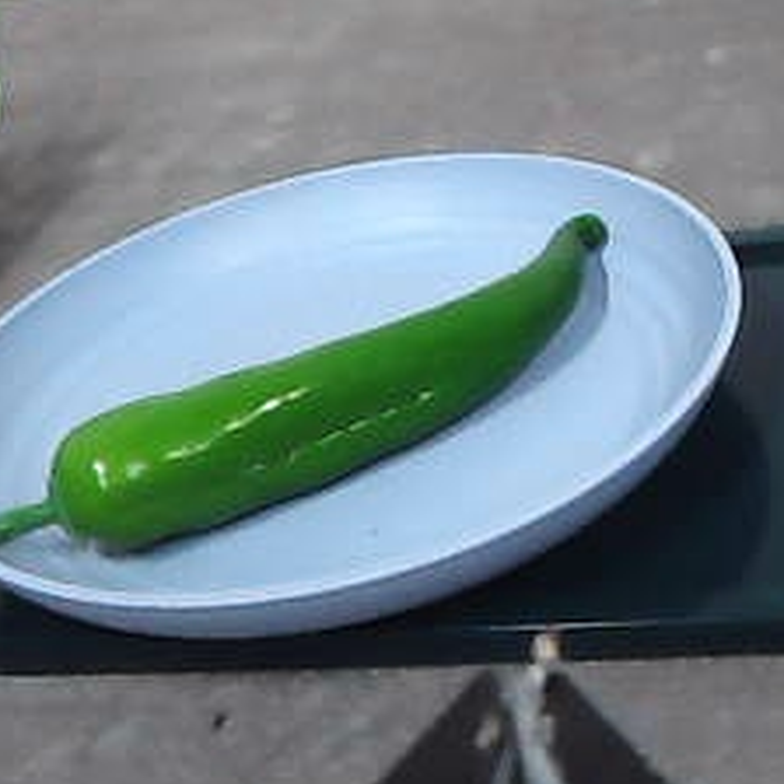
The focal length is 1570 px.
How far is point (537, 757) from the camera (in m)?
0.111
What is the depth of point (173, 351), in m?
0.429
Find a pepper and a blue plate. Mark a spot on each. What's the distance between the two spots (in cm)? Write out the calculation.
Pepper: pixel (299, 418), depth ~ 35.5 cm
Blue plate: pixel (649, 274), depth ~ 39.9 cm
Offset across the image ~ 9.0 cm
Depth offset = 39.9 - 35.5 = 4.4 cm
Straight-line distance = sqrt(offset across the image**2 + depth offset**2) = sqrt(9.0**2 + 4.4**2) = 10.0 cm
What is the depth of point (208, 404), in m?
0.353
